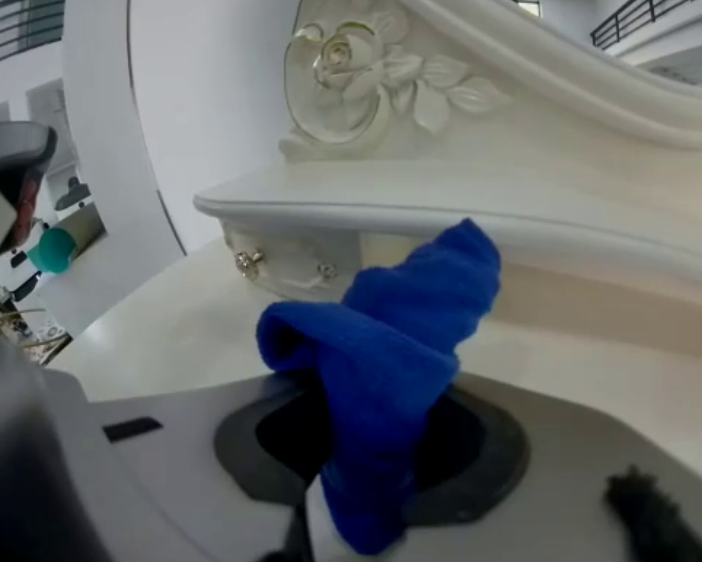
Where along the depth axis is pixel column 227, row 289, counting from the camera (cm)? 22.1
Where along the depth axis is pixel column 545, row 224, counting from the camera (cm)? 6.1
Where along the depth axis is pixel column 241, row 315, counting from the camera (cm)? 18.8
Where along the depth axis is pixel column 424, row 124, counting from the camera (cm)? 15.1
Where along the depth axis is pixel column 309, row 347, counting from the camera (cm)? 9.0
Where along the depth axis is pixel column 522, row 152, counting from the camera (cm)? 12.3
